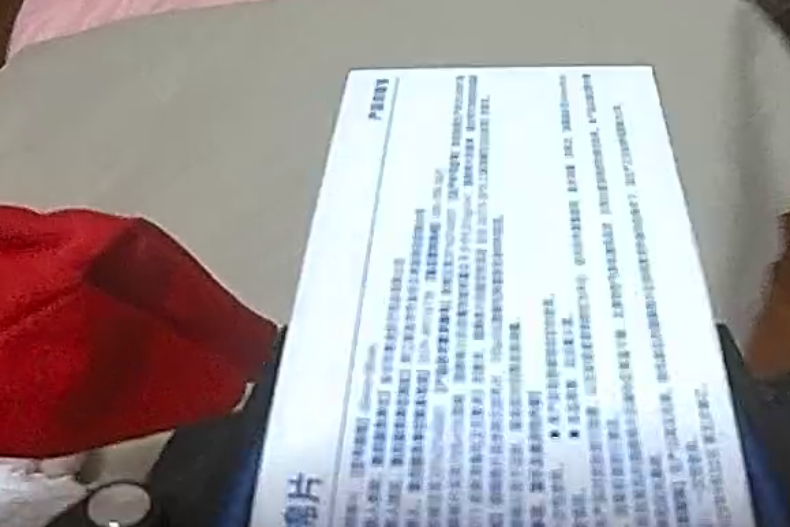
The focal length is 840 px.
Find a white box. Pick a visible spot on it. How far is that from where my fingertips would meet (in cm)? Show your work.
Where the fingertips would meet: at (513, 374), depth: about 12.9 cm
White box: at (504, 340), depth: about 10.0 cm
Ahead = object depth - fingertip depth = 10.0 - 12.9 = -2.9 cm
Right of the fingertips: about -0.1 cm
Down from the fingertips: about -1.3 cm
Total distance = sqrt(ahead^2 + right^2 + down^2) = sqrt((-2.9)^2 + (-0.1)^2 + (-1.3)^2) = 3.2 cm
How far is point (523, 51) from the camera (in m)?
0.457
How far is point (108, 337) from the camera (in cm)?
14.9
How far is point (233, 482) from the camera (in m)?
0.082
